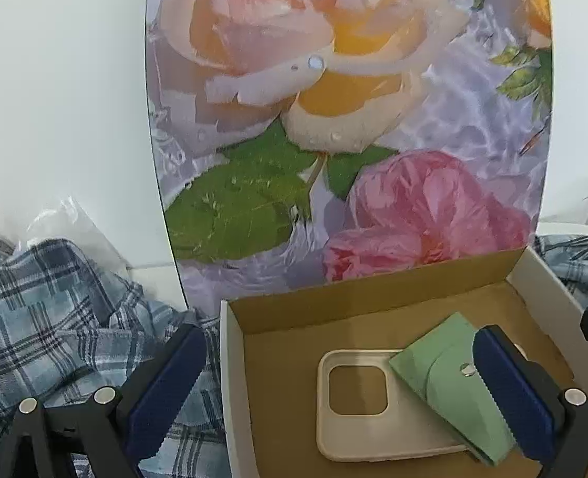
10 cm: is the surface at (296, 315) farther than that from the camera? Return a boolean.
true

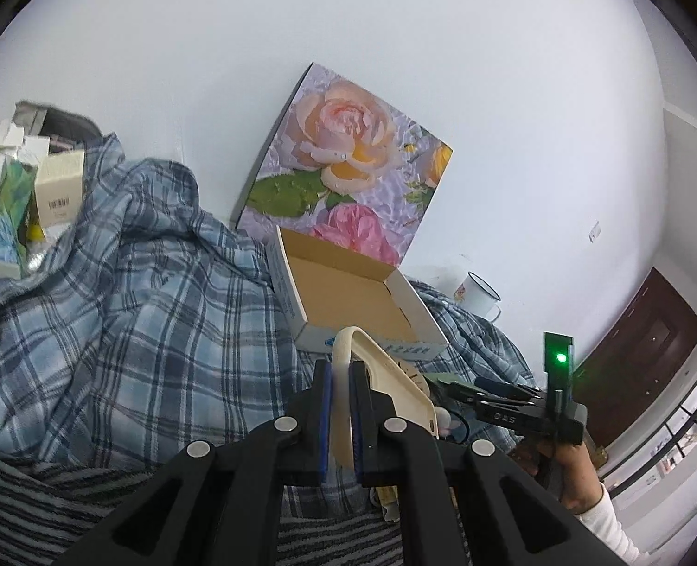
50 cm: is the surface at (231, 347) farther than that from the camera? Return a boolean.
false

